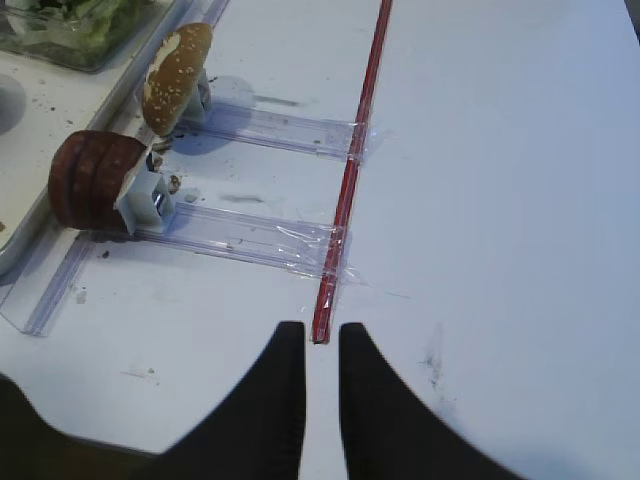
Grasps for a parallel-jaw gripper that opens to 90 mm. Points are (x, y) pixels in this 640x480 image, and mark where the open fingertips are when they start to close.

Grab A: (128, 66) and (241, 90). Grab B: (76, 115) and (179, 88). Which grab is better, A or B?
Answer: A

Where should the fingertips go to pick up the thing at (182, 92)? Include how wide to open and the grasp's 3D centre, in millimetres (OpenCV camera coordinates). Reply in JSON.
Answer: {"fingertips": [[141, 72], [223, 93]], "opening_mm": 63, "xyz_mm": [-102, -103, 355]}

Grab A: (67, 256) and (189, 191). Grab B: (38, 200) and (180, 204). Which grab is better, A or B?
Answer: B

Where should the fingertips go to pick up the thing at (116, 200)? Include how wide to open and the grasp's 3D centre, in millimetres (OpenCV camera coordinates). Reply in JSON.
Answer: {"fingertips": [[34, 215], [174, 165]], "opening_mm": 89, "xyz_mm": [-139, -23, 317]}

